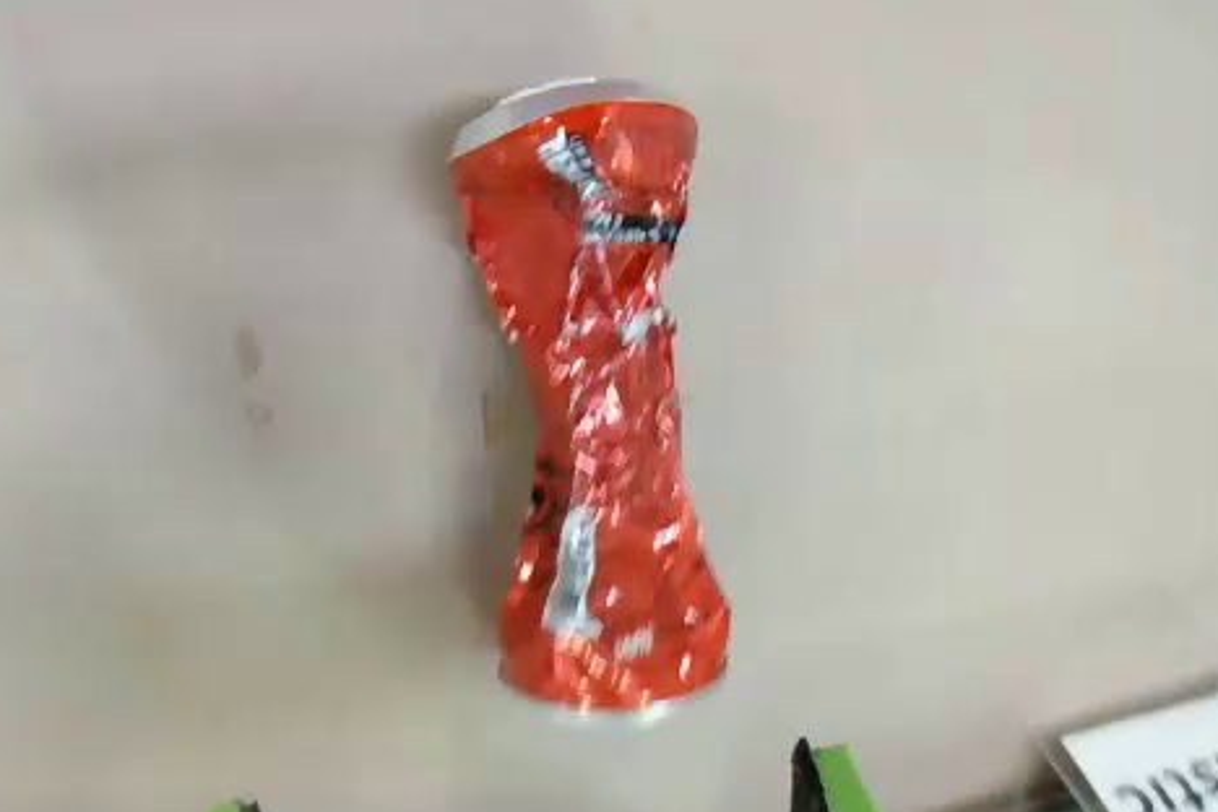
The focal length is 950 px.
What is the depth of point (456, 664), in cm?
23.5
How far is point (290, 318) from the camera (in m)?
0.206
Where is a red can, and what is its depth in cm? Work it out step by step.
Pixel: (597, 404)
Edge pixels: (568, 82), (612, 710)
Apparent size = sqrt((612 - 568)**2 + (710 - 82)**2) = 630 px
Real size ~ 12.6 cm
Distance = focal length * real size / apparent size = 950 * 12.6 / 630 = 19.0 cm
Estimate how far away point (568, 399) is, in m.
0.180
